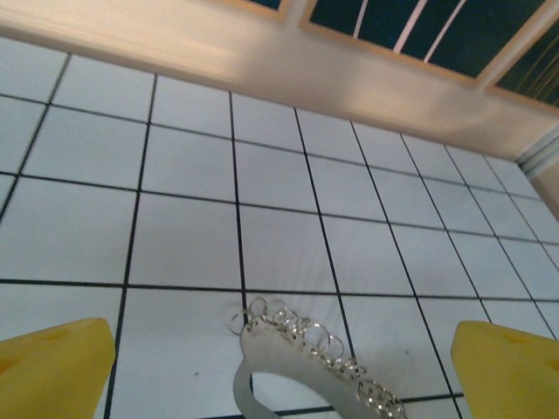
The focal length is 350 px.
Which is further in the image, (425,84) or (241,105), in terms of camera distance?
(425,84)

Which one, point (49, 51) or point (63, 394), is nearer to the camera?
point (63, 394)

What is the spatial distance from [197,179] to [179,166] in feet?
0.08

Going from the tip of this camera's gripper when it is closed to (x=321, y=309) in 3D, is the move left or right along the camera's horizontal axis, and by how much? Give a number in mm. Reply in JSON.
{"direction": "right", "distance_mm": 41}

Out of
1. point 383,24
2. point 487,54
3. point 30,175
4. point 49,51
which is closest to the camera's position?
point 30,175

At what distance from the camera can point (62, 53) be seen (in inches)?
16.24

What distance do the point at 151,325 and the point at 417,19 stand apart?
1.636 ft

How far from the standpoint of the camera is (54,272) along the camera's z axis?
265 mm

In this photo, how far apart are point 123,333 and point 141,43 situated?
36.6 centimetres

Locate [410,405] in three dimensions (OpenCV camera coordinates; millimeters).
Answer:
(119, 173, 306)

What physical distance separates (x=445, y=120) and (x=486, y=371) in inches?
25.05

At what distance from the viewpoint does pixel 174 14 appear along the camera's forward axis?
422mm

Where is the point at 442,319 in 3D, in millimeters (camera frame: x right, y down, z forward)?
(182, 119, 379)

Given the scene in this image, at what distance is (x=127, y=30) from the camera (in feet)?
1.41

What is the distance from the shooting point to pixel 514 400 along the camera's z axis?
72 millimetres

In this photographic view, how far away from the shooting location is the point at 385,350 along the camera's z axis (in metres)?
0.33

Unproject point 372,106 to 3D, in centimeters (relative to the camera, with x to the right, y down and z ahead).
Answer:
(15.9, -17.5, 57.8)

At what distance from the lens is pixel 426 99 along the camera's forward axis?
58.3 centimetres

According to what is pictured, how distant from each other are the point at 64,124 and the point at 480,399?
1.326 feet

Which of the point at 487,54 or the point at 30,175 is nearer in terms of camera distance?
the point at 30,175

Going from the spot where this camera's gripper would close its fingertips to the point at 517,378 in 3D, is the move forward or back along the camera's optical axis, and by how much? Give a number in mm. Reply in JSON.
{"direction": "back", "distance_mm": 23}

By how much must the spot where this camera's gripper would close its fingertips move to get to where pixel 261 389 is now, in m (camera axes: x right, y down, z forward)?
(-0.014, 0.105, 0.175)

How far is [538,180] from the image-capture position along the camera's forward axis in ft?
2.39

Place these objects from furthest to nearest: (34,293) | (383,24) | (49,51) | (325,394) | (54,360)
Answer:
(383,24) > (49,51) > (325,394) > (34,293) > (54,360)

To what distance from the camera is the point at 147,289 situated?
11.17 inches

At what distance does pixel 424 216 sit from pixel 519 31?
0.31 meters

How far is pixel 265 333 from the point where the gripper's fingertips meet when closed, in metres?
0.22
